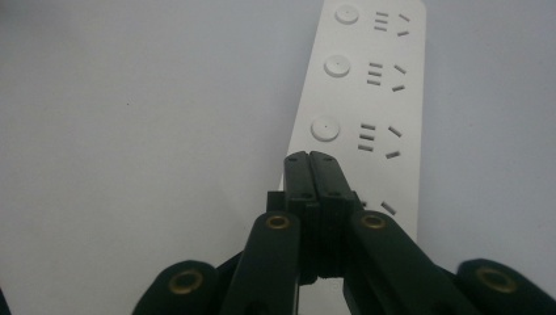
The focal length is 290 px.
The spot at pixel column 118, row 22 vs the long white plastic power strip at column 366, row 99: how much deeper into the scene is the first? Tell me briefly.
2.4 in.
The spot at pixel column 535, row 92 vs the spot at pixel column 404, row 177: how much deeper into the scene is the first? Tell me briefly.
2.4 in.
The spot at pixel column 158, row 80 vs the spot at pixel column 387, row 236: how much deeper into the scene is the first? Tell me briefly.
5.2 in.
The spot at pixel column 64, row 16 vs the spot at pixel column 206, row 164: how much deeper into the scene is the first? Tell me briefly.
1.8 in.
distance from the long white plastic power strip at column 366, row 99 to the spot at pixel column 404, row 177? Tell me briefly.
Looks like 1.9 in.
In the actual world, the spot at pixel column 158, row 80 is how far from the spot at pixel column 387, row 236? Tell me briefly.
Roughly 7.3 in in a straight line.
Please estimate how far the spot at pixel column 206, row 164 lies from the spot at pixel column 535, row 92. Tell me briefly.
Around 9.1 in.
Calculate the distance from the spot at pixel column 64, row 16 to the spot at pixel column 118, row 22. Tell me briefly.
It comes to 1.7 in.
